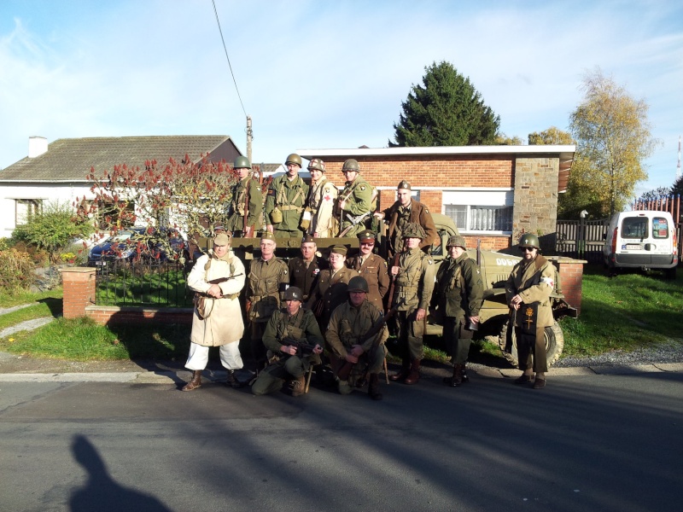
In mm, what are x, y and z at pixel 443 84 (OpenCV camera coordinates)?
(5915, -9925, 34344)

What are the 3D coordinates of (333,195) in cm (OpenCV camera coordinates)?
(-11, -85, 836)

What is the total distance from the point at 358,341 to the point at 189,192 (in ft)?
22.6

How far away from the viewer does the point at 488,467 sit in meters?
4.49

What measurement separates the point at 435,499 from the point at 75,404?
14.3ft

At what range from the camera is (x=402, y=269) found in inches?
291

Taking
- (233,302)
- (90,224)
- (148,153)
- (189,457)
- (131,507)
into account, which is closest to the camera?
(131,507)

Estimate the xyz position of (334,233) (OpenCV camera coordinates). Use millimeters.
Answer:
(-105, -328, 8594)

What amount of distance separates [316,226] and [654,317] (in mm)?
6634

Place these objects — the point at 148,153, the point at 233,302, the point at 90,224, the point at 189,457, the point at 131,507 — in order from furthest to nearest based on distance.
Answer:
the point at 148,153 > the point at 90,224 > the point at 233,302 > the point at 189,457 > the point at 131,507

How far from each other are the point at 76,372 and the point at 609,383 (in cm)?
695

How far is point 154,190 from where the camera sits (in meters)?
12.6

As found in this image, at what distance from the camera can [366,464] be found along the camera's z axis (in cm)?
457

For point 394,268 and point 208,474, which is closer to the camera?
point 208,474

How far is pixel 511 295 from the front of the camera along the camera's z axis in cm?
728

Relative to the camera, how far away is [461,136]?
33812 millimetres

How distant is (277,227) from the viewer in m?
8.56

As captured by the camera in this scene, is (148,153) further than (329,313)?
Yes

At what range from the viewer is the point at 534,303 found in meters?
7.05

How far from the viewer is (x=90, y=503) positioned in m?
3.99

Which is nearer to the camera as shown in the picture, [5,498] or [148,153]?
[5,498]

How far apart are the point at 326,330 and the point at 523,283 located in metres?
2.46

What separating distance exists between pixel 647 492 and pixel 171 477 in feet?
11.1
